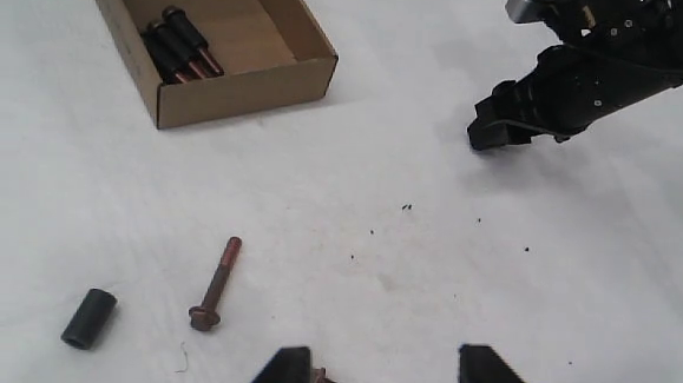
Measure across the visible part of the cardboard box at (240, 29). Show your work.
Actual span ≈ 15.9 cm
Opposite edges: (120, 52), (312, 16)
Span in pixels = √((312 − 120)² + (52 − 16)²) = 195 px
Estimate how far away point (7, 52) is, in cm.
44.6
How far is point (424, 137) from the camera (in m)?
0.55
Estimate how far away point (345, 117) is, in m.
0.53
